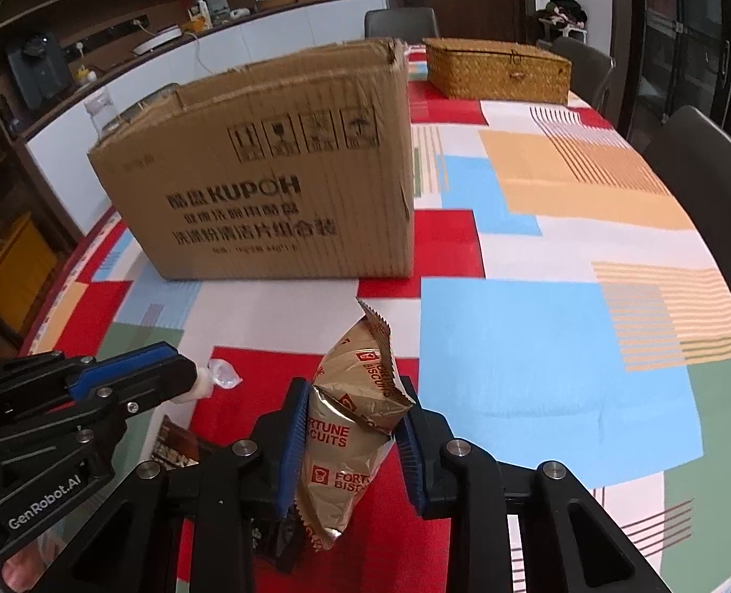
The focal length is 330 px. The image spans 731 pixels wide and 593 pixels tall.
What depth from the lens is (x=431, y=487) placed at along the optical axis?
67 millimetres

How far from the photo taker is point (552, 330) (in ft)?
0.658

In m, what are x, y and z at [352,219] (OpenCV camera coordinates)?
(-0.007, -0.047, 0.197)

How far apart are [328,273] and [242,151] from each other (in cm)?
11.1

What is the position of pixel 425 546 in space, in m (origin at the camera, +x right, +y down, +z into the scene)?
(0.033, 0.130, 0.133)

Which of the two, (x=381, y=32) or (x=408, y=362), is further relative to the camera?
(x=381, y=32)

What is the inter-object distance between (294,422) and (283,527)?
98 mm

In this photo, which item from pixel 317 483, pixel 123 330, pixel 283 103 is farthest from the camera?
pixel 123 330

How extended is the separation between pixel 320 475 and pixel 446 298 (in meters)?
0.162

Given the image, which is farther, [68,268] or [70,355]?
[68,268]

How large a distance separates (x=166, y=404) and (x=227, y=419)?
0.058 meters

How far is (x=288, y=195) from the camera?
0.613ft

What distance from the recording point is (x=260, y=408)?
0.195m

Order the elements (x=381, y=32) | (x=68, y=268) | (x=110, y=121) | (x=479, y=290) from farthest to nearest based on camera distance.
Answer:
1. (x=381, y=32)
2. (x=110, y=121)
3. (x=68, y=268)
4. (x=479, y=290)

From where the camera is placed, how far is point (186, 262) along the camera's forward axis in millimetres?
249

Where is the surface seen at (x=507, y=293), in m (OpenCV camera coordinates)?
(0.104, -0.003, 0.225)

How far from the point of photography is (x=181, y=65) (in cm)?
103.9

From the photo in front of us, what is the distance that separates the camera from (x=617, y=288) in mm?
211

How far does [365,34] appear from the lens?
1.282 meters

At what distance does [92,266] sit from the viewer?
1.072 ft

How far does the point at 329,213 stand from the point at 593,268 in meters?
0.217

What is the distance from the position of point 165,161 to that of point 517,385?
0.857ft

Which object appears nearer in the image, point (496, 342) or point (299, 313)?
point (496, 342)
